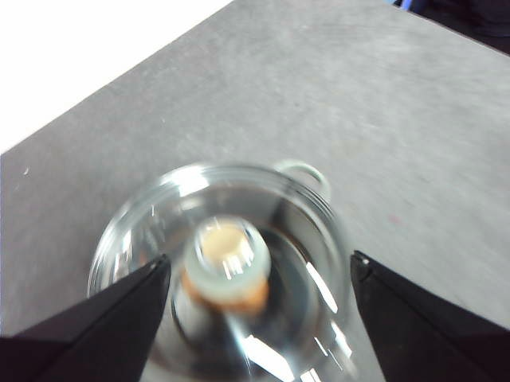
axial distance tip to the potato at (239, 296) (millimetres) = 129
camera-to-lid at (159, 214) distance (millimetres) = 362
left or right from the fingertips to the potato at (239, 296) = left
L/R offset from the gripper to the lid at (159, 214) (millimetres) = left: 101
